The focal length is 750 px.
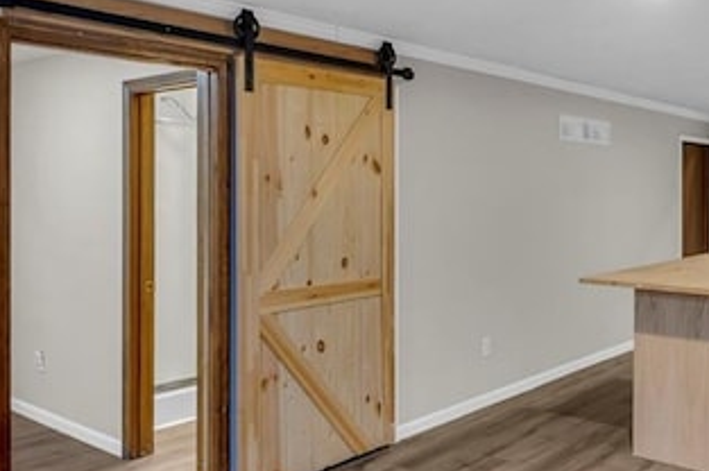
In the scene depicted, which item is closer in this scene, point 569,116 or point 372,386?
point 372,386

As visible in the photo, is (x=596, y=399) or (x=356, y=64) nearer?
(x=356, y=64)

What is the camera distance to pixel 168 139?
515 centimetres

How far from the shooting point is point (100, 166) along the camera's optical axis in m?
4.38

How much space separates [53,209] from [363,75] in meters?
2.06

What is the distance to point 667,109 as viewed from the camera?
6.63 m

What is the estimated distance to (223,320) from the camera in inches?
139

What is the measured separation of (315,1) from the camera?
3.36 m

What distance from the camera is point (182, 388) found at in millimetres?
5155

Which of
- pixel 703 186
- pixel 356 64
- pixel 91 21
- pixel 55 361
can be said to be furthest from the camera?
pixel 703 186

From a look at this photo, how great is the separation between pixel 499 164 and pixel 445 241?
72 centimetres

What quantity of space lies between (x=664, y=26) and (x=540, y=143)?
167cm

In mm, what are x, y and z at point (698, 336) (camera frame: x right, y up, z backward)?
(1753, -518, -3599)

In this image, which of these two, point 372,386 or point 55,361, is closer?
point 372,386

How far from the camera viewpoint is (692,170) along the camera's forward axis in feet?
25.0

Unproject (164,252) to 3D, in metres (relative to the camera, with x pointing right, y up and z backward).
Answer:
(-1.21, -0.11, -5.22)

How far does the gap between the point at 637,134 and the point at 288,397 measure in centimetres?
407

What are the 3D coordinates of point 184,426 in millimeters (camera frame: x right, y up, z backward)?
(-1016, -1184, -4947)

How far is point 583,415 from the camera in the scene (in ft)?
15.0

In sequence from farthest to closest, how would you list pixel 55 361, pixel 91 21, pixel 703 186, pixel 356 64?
pixel 703 186, pixel 55 361, pixel 356 64, pixel 91 21

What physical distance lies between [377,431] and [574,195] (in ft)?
8.15

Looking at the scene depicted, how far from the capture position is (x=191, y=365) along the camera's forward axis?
5.30 m

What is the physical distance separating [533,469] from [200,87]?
8.08 feet
